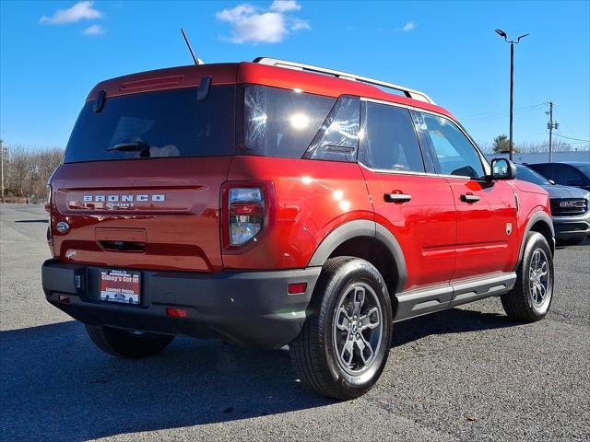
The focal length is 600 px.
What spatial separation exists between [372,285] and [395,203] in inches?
23.4

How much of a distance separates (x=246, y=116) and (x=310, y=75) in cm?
67

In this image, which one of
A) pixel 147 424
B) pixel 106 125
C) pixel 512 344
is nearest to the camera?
pixel 147 424

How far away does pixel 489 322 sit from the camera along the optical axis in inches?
231

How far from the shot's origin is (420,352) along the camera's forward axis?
15.6 feet

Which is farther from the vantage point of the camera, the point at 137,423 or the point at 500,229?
the point at 500,229

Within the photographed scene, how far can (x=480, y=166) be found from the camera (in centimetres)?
532

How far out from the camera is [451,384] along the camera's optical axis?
3.96m

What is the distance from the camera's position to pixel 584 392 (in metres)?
3.80

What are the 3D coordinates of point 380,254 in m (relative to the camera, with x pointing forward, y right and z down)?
(4.10, 0.58, 0.23)

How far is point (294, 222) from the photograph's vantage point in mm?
3289

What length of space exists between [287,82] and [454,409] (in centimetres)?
217

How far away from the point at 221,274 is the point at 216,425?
840 millimetres

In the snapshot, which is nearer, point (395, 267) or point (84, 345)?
point (395, 267)

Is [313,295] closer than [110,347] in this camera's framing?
Yes

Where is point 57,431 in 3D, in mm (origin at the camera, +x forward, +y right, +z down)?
(3252, -1280, 1136)

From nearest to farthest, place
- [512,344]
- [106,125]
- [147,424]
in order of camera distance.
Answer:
[147,424] < [106,125] < [512,344]

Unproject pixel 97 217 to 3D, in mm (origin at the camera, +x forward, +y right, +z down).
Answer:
(3717, -1219, -20)

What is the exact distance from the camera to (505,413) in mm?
3434

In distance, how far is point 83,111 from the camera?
4.17 metres

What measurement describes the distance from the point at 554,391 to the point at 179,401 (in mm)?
2353

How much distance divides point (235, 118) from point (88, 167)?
113 cm

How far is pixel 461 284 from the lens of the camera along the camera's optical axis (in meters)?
4.80
